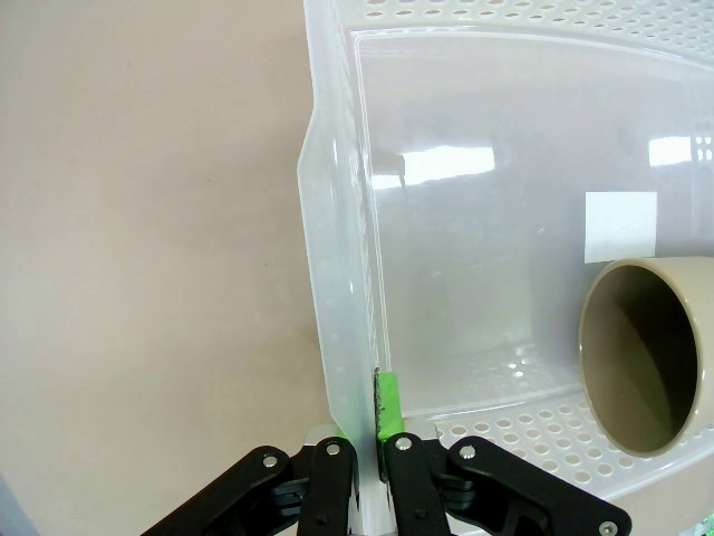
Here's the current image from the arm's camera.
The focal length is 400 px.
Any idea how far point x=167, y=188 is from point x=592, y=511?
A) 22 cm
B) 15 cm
A) 22 cm
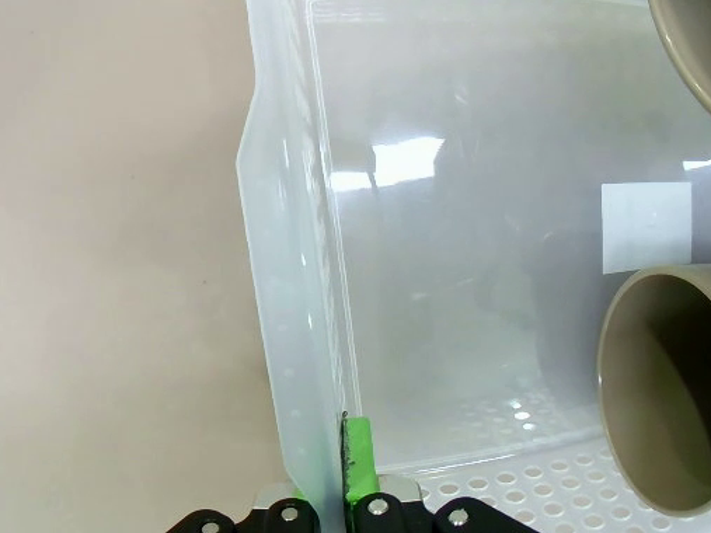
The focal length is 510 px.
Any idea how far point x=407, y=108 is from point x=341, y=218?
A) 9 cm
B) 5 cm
B) 5 cm
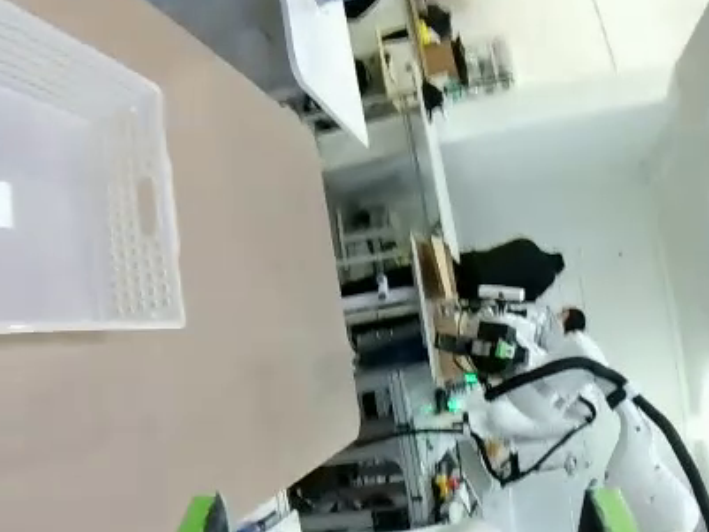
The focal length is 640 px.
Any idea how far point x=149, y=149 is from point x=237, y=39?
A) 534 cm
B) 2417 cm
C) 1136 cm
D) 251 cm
D) 251 cm
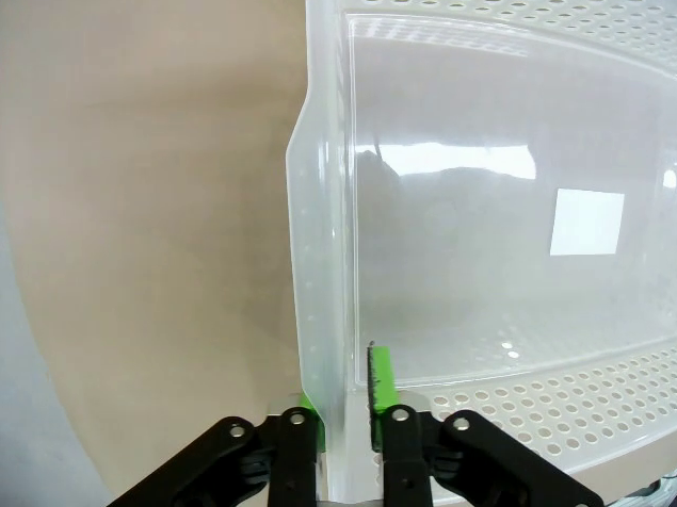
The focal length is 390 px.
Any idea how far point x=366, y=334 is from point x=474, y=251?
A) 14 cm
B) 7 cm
B) 7 cm
